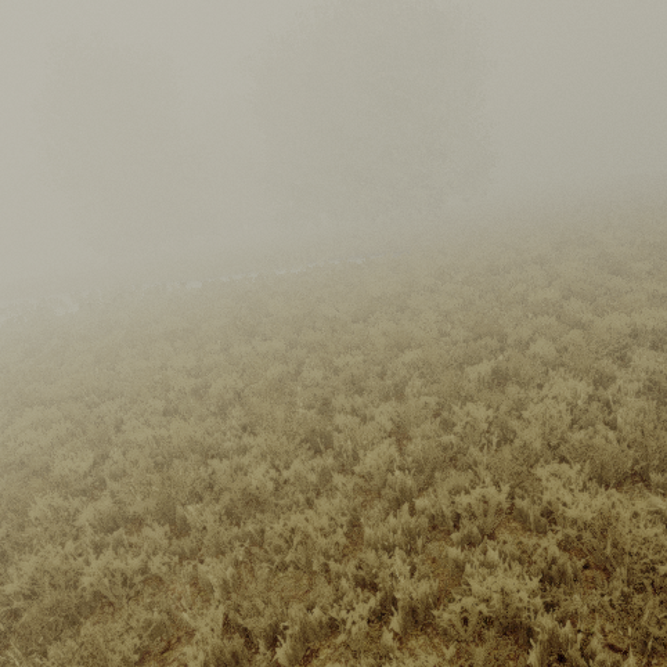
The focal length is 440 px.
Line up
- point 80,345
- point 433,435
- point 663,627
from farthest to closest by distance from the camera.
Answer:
1. point 80,345
2. point 433,435
3. point 663,627

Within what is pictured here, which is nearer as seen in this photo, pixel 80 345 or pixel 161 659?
pixel 161 659

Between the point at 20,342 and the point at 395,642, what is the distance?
56.8ft

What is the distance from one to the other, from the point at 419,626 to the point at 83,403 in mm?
8278

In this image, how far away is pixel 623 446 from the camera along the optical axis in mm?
4565

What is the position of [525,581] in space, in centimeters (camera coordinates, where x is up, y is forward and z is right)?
(-198, 334, 153)

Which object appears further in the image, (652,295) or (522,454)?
(652,295)

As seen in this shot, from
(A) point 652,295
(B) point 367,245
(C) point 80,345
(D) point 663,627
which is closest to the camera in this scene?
(D) point 663,627

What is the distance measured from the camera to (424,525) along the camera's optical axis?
14.4 ft

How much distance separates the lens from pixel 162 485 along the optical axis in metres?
5.50

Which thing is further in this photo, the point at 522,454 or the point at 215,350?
the point at 215,350

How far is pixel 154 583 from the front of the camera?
4.63 m

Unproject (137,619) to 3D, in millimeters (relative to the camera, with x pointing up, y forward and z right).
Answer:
(-2523, 3816, -1719)

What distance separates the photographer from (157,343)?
1239cm

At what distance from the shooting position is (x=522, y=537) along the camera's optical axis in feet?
12.8

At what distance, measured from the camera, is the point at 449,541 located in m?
4.43

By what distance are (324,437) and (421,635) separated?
3372 mm

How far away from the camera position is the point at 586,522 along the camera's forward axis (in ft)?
12.4

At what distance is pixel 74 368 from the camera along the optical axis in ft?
37.8

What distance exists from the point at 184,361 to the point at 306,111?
3327 cm
